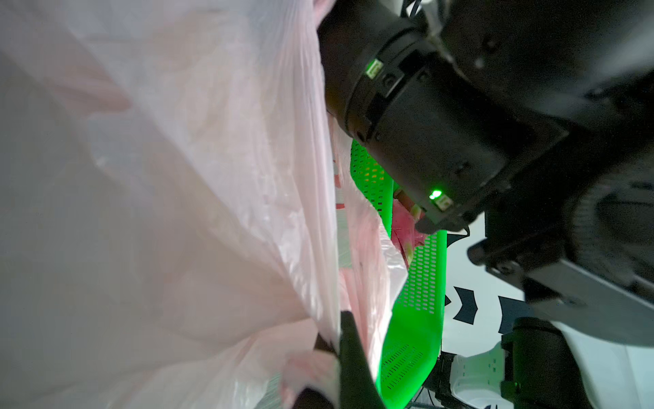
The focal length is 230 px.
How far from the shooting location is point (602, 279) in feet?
0.248

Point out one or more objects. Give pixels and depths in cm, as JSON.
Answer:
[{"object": "basket", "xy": [417, 319], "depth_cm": 43.4}]

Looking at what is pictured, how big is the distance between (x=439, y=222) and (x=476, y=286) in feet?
2.605

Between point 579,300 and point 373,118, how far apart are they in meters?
0.103

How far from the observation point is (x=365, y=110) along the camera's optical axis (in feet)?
0.323

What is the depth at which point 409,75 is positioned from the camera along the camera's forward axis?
0.093 meters

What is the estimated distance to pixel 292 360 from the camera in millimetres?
69

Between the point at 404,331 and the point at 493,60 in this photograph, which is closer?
the point at 493,60

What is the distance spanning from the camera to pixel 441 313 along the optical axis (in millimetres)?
420

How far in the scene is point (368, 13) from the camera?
0.094 metres

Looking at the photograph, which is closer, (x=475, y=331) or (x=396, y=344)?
(x=396, y=344)

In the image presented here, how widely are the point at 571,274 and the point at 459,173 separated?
48mm

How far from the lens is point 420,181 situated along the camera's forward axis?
0.101 m

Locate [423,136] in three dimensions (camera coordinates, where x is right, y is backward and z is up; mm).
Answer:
(36, -94, 22)

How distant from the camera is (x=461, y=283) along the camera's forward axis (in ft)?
2.507

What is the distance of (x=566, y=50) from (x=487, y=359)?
427mm

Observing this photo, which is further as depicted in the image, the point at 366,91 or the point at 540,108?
the point at 366,91

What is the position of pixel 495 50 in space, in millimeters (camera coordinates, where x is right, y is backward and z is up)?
(43, -61, 36)
